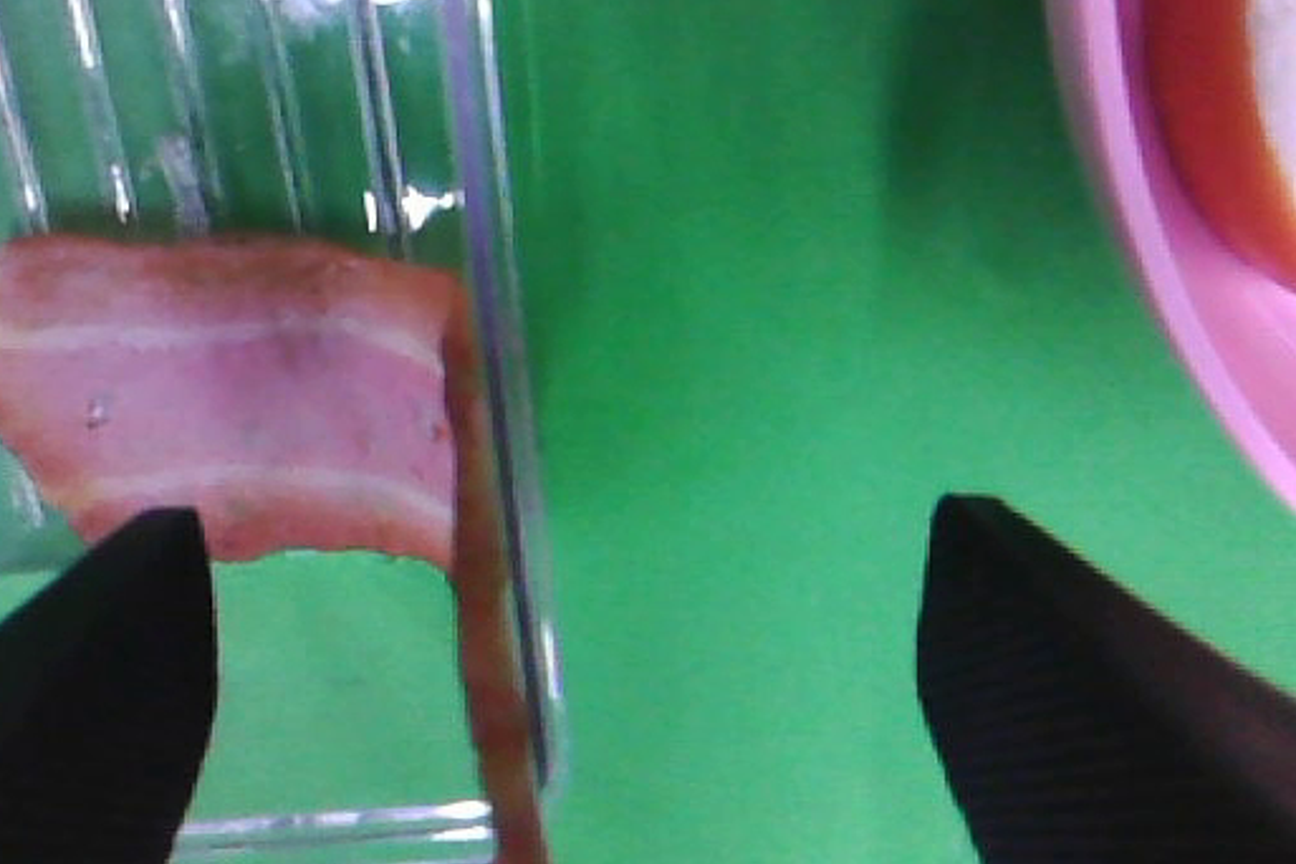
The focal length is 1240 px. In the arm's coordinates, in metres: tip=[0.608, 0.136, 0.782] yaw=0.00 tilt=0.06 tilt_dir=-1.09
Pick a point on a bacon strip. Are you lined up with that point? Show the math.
Bacon strip: at (279, 387)
Where the gripper would land: (548, 354)
Error right in the picture ≈ -0.034 m
Error up in the picture ≈ -0.003 m
Picture right, in the arm's axes = (cos(yaw), sin(yaw)) = (cos(0.00), sin(0.00)) = (1.000, 0.000)
Picture up, in the arm's axes = (-sin(yaw), cos(yaw)) = (0.000, 1.000)
Move = error right × picture right + error up × picture up = -0.034 × (1.000, 0.000) + (-0.003) × (0.000, 1.000) = (-0.034, -0.003) m
Target = tip + move = (0.608, 0.136) + (-0.034, -0.003) = (0.574, 0.133) m
Length of the move = √((-0.034)² + (-0.003)²) = 0.034 m
Lined up (within 0.02 m)? 0.034 ≥ 0.02, so no
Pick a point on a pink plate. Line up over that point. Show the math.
Pink plate: at (1284, 362)
Where the gripper would land: (548, 354)
Error right in the picture ≈ 0.086 m
Error up in the picture ≈ 0.009 m
Picture right, in the arm's axes = (cos(yaw), sin(yaw)) = (cos(0.00), sin(0.00)) = (1.000, 0.000)
Picture up, in the arm's axes = (-sin(yaw), cos(yaw)) = (0.000, 1.000)
Move = error right × picture right + error up × picture up = 0.086 × (1.000, 0.000) + 0.009 × (0.000, 1.000) = (0.086, 0.009) m
Target = tip + move = (0.608, 0.136) + (0.086, 0.009) = (0.694, 0.145) m
Length of the move = √(0.086² + 0.009²) = 0.086 m
Lined up already (within 0.02 m)? 0.086 ≥ 0.02, so no
